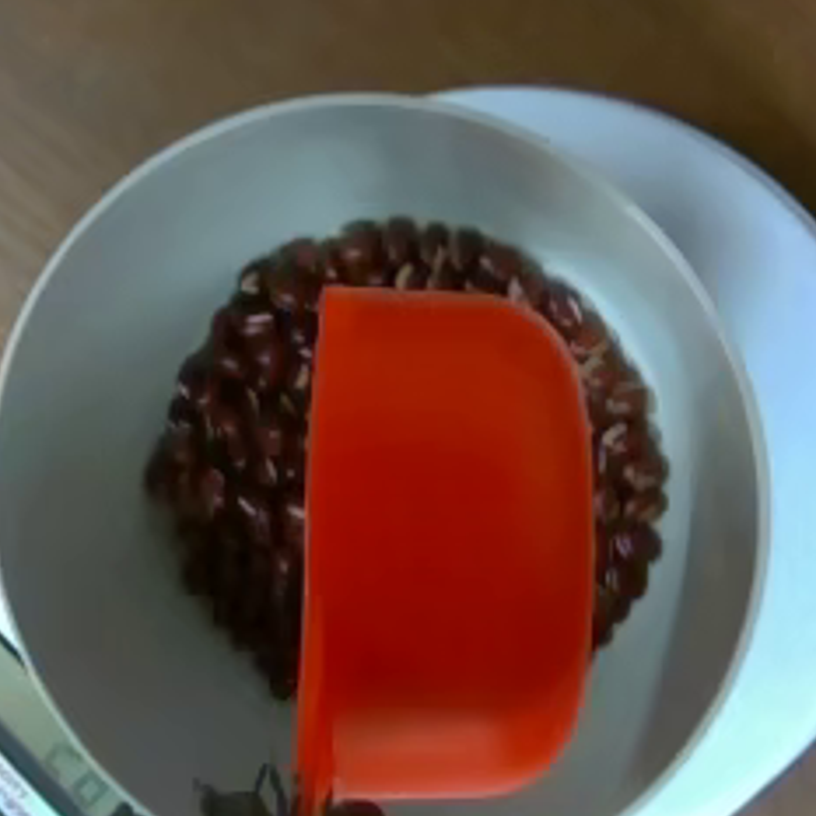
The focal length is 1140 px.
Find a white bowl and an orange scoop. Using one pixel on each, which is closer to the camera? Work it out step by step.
White bowl: at (299, 166), depth ~ 18.1 cm
Orange scoop: at (446, 611), depth ~ 10.8 cm
Comparison: 10.8 < 18.1
Closer: orange scoop
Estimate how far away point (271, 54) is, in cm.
25.5
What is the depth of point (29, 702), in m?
0.264
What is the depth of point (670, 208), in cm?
19.3
